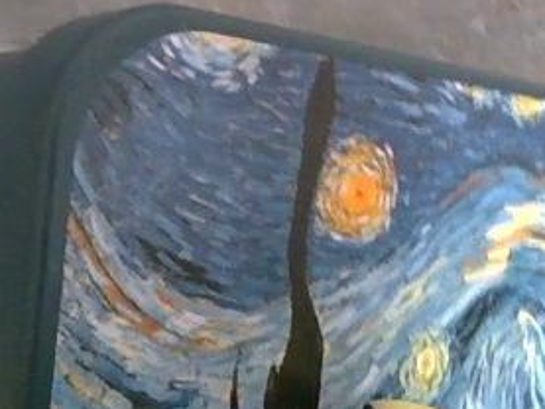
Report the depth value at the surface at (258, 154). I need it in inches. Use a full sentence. In camera coordinates, the surface at (258, 154) has a depth of 3.4 in.
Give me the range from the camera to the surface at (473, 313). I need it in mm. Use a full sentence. The camera sees the surface at (473, 313) at a depth of 111 mm.
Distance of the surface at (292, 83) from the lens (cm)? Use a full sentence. From the viewpoint of this photo, the surface at (292, 83) is 8.7 cm away.
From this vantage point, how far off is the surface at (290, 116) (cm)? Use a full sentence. Measured from the camera, the surface at (290, 116) is 8.7 cm away.
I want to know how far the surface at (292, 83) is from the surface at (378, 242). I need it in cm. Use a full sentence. The actual distance between the surface at (292, 83) and the surface at (378, 242) is close to 2.4 cm.
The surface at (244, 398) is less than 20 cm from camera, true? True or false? True
